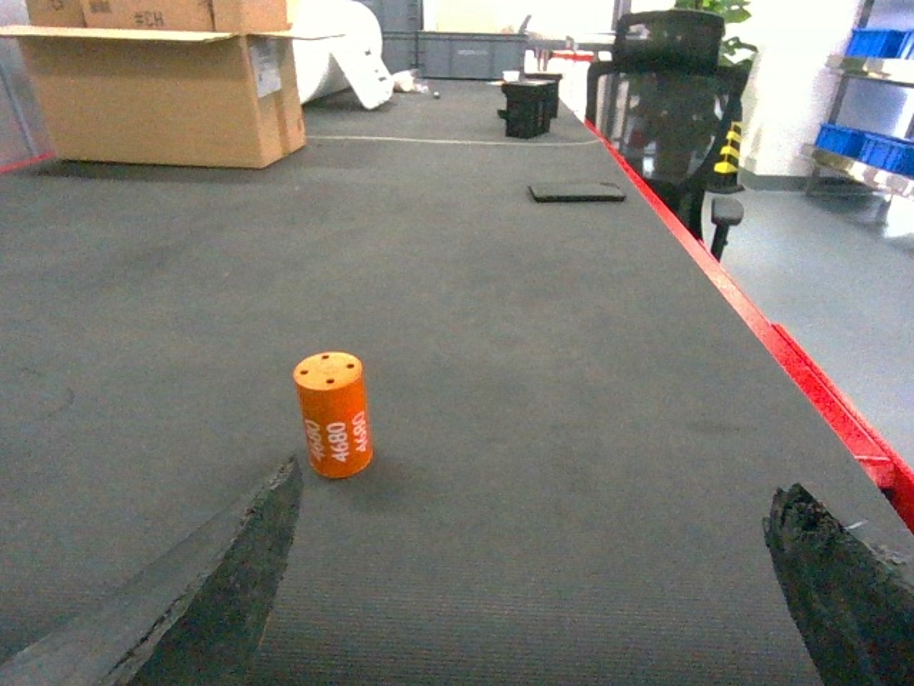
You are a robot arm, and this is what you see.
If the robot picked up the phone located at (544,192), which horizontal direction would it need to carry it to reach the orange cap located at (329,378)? left
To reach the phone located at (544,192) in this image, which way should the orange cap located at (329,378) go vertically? up
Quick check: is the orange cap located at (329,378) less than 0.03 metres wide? no
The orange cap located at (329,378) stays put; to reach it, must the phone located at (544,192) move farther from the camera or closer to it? closer
